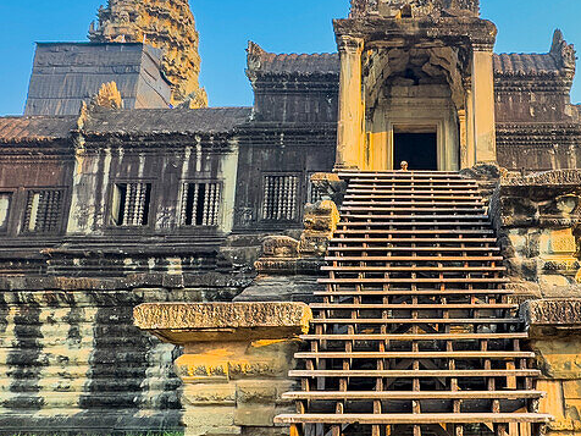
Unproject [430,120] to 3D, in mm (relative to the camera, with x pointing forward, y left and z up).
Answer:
(17119, -4285, 2955)

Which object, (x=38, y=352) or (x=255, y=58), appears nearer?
(x=38, y=352)

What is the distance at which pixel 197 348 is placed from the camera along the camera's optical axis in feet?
18.4

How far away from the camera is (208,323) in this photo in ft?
17.6

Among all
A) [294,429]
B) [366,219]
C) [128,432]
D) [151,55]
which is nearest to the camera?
[294,429]

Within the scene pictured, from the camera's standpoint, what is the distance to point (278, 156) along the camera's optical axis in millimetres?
20173

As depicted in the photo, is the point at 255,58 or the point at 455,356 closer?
the point at 455,356

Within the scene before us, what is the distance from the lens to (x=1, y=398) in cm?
1125

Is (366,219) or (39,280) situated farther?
(39,280)

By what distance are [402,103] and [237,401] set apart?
44.7ft

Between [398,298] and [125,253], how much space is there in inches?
531

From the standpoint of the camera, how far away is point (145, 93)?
37.3m

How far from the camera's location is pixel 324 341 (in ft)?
17.5

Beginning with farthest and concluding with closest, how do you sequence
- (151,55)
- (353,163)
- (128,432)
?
(151,55)
(353,163)
(128,432)

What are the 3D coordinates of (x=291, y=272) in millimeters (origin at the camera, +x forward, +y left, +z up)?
(7348, -72, -687)

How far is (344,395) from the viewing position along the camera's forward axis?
448 centimetres

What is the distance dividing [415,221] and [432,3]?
33.8 ft

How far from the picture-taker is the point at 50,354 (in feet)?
37.1

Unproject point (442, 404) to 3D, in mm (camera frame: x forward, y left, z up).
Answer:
(4665, -1288, -1578)

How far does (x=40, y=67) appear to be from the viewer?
126 feet

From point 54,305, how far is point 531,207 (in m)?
8.46

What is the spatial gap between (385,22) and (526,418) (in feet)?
39.5

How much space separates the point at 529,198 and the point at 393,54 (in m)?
9.99
